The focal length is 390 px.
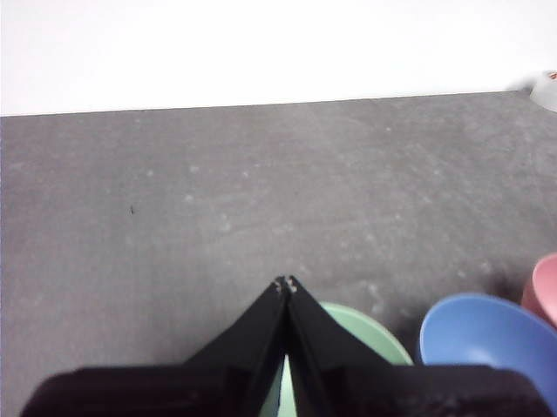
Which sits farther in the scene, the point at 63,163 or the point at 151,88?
the point at 151,88

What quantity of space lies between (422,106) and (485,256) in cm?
45.7

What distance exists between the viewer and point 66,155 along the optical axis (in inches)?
24.86

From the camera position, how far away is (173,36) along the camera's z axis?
69.3 cm

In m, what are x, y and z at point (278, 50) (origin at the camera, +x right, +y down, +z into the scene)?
(0.000, -0.303, 0.763)

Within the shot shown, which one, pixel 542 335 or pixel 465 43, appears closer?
pixel 542 335

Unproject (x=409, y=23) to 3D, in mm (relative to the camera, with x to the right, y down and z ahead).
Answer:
(265, -374, 802)

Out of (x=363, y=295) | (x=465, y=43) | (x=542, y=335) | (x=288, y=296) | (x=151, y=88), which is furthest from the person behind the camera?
(x=465, y=43)

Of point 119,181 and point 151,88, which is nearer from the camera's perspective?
point 119,181

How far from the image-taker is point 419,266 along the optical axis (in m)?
0.52

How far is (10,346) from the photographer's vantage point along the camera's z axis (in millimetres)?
389

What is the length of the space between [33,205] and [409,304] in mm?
502

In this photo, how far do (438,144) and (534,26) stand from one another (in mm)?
415

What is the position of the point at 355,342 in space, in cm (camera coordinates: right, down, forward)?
(1.7, 3.0, 8.7)

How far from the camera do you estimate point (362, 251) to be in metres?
0.53

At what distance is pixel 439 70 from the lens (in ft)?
2.96

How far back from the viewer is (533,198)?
0.66 meters

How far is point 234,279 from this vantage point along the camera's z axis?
47.6cm

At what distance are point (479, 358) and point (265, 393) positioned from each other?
1.313 feet

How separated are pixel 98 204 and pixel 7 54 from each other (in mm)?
315

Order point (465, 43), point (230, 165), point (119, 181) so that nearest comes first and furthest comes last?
point (119, 181) < point (230, 165) < point (465, 43)

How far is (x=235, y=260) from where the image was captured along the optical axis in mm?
498

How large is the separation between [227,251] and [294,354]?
1.346ft
